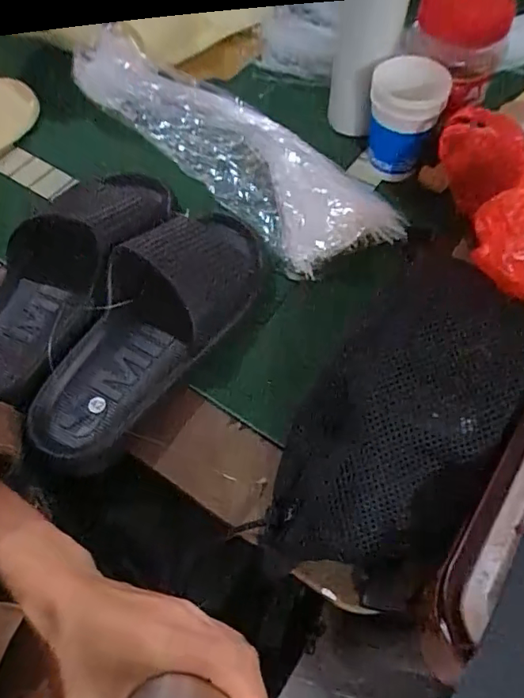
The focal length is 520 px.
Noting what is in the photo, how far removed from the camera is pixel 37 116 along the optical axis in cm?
61.3

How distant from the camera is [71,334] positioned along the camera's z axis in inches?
17.78

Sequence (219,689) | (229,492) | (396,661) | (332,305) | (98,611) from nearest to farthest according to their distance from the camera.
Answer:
1. (219,689)
2. (98,611)
3. (229,492)
4. (332,305)
5. (396,661)

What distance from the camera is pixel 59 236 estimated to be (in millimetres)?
481

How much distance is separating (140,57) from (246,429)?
0.452 meters

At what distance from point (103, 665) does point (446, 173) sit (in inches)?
21.11

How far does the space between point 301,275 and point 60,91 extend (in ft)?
1.225

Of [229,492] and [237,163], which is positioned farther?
[237,163]

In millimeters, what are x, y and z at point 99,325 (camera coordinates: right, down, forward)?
(-138, -20, 445)

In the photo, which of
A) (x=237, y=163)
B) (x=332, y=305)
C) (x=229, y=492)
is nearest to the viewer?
(x=229, y=492)

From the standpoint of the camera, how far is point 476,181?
0.548m

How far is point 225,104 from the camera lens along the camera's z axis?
0.583 meters

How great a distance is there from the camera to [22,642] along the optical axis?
1.091ft

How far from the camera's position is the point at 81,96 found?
60.7cm

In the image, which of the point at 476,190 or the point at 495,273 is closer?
the point at 495,273

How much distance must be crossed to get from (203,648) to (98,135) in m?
0.553

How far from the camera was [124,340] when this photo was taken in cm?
43.8

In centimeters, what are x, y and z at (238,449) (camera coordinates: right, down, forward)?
(-1.8, 7.8, 40.9)

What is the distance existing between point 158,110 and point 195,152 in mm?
74

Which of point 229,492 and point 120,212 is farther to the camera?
point 120,212

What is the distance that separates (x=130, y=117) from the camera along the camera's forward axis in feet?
1.953

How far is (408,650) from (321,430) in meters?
0.718

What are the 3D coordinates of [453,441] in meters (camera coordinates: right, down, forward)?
(0.136, 0.066, 0.372)
